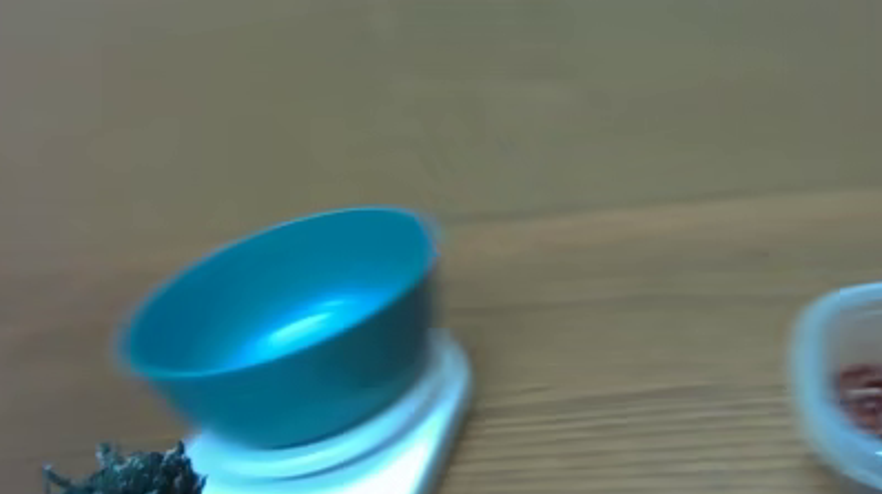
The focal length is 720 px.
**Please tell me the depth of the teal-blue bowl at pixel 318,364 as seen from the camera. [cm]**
32 centimeters

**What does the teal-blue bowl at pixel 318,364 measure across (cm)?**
14 centimeters

